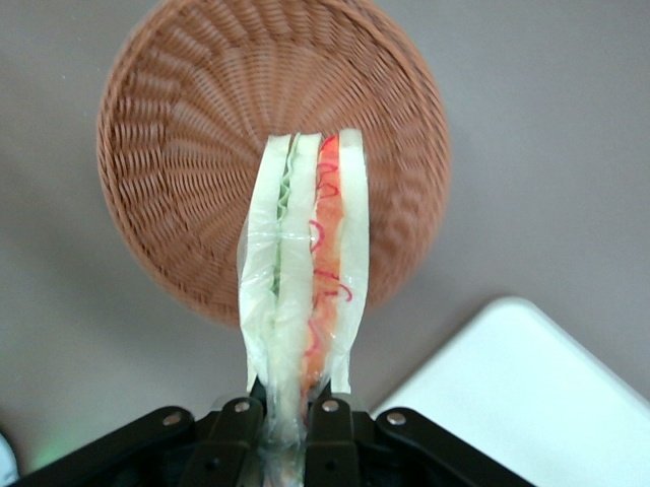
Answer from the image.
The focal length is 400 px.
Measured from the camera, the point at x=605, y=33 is 32.0 centimeters away.
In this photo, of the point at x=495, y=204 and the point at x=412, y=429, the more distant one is the point at x=495, y=204.
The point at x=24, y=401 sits 47.7 centimeters from the camera.
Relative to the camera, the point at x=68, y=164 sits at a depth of 39.2 centimeters.
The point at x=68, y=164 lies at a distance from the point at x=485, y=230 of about 41.5 centimeters.
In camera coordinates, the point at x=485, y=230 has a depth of 37.1 centimeters.
